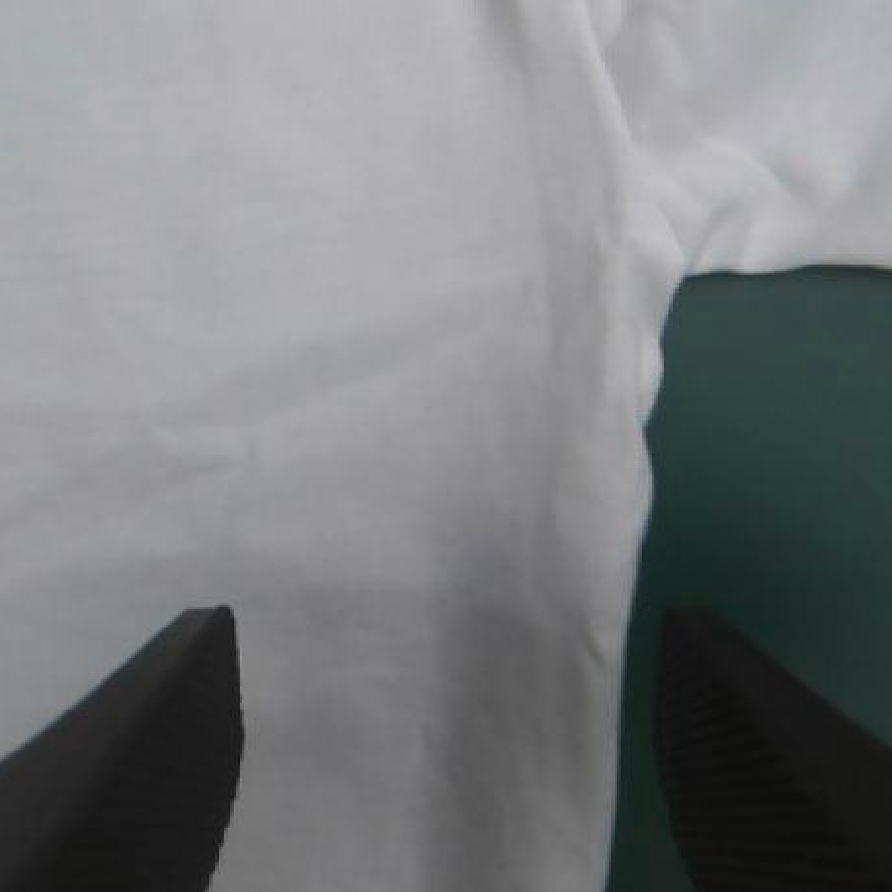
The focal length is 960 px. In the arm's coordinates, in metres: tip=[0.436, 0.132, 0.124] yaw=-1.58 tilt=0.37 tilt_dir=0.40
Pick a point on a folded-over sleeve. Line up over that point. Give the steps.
Folded-over sleeve: pixel (810, 131)
Going straight down, the gripper lands at: (471, 610)
Offset right in the picture ≈ 0.052 m
Offset up in the picture ≈ 0.079 m
Picture right, in the arm's axes = (cos(yaw), sin(yaw)) = (cos(-1.58), sin(-1.58)) = (-0.009, -1.000)
Picture up, in the arm's axes = (-sin(yaw), cos(yaw)) = (1.000, -0.009)
Move = offset right * picture right + offset up * picture up = 0.052 * (-0.009, -1.000) + 0.079 * (1.000, -0.009) = (0.079, -0.053) m
Target = tip + move = (0.436, 0.132) + (0.079, -0.053) = (0.515, 0.079) m
Distance to move = sqrt(0.079^2 + (-0.053)^2) = 0.095 m
Already lined up (within 0.02 m)? 0.095 >= 0.02, so no
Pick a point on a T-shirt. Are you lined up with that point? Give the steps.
T-shirt: pixel (161, 414)
Going straight down, the gripper lands at: (471, 610)
Offset right in the picture ≈ -0.053 m
Offset up in the picture ≈ 0.032 m
Picture right, in the arm's axes = (cos(yaw), sin(yaw)) = (cos(-1.58), sin(-1.58)) = (-0.009, -1.000)
Picture up, in the arm's axes = (-sin(yaw), cos(yaw)) = (1.000, -0.009)
Move = offset right * picture right + offset up * picture up = -0.053 * (-0.009, -1.000) + 0.032 * (1.000, -0.009) = (0.032, 0.053) m
Target = tip + move = (0.436, 0.132) + (0.032, 0.053) = (0.468, 0.185) m
Distance to move = sqrt(0.032^2 + 0.053^2) = 0.062 m
Lined up (within 0.02 m)? 0.062 >= 0.02, so no
